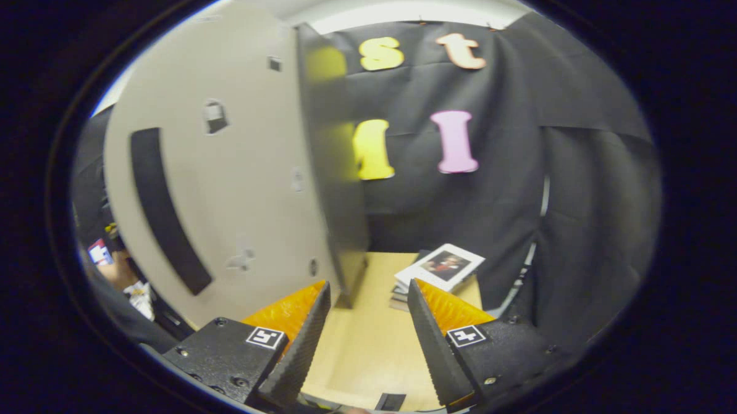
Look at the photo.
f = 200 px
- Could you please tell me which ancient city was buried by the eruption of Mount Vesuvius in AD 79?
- The Roman city of Pompeii was buried by the eruption.
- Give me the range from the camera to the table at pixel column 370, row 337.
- about 43.1 cm
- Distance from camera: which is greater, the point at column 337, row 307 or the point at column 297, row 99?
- the point at column 337, row 307
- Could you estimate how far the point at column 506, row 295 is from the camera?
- about 87.2 cm
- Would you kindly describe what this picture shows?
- A fisheye view from above a gripper shows a large pale panel-like object beside a light tabletop with a small stack of flat items, in front of a dark cloth backdrop with colourful letters.
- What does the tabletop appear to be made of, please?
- Light-coloured wood
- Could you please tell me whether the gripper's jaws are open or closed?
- Open
